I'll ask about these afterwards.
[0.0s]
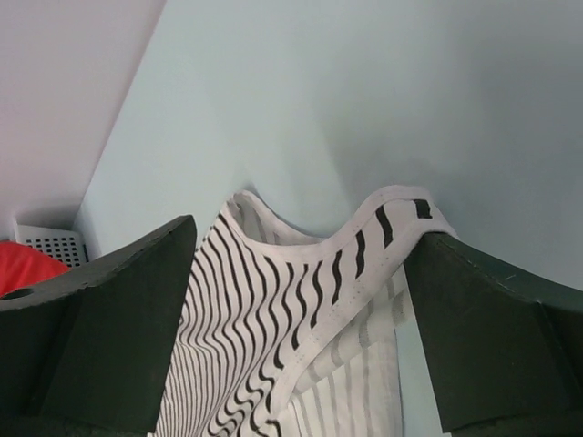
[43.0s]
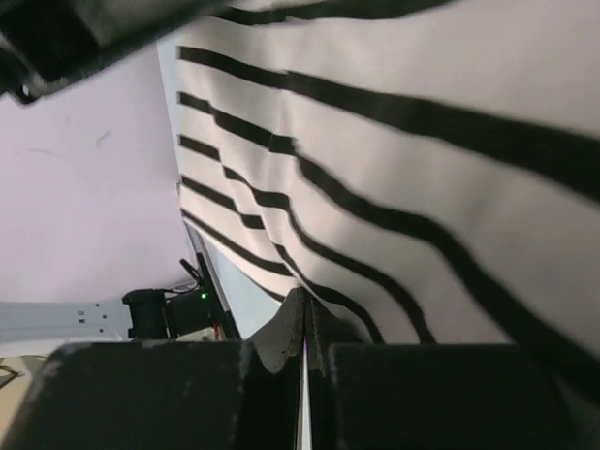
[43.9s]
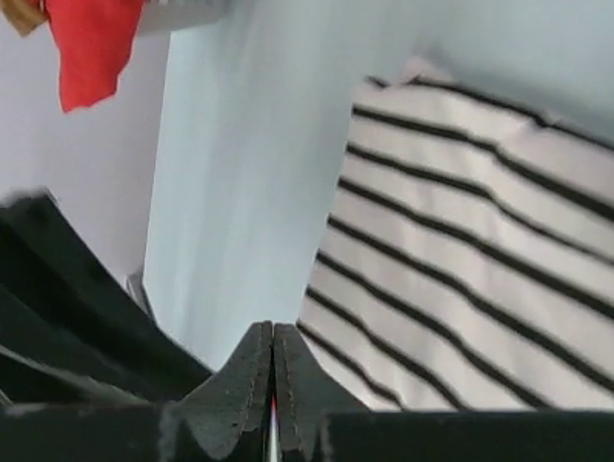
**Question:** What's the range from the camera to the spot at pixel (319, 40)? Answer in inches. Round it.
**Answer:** Around 15 in.

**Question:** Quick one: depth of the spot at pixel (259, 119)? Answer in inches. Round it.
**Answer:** Around 18 in.

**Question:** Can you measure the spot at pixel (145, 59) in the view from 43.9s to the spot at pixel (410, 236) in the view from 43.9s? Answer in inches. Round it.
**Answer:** Around 22 in.

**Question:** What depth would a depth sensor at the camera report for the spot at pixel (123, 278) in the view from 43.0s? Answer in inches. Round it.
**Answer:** Around 36 in.

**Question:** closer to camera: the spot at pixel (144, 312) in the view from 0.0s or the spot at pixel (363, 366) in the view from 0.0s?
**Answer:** The spot at pixel (144, 312) in the view from 0.0s.

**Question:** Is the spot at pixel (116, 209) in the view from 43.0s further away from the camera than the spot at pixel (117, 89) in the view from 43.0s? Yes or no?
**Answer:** Yes.

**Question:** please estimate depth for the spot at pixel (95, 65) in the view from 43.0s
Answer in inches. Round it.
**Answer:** Around 5 in.

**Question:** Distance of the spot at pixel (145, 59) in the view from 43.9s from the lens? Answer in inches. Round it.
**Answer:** Around 30 in.

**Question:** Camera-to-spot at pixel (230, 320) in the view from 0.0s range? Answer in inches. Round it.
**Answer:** Around 12 in.

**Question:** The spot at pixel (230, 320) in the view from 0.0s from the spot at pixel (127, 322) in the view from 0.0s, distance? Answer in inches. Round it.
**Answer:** Around 9 in.

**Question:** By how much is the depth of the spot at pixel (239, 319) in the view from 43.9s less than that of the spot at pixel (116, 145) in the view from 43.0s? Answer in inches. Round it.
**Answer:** 8 in.

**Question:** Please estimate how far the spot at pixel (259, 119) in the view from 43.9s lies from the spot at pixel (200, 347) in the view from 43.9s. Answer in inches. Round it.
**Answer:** Around 10 in.

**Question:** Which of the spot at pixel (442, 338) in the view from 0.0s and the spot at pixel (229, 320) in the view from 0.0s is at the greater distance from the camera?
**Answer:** The spot at pixel (229, 320) in the view from 0.0s.

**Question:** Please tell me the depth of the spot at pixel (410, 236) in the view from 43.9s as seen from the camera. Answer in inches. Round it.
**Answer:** Around 12 in.

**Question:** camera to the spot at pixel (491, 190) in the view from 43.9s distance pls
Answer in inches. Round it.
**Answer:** Around 10 in.

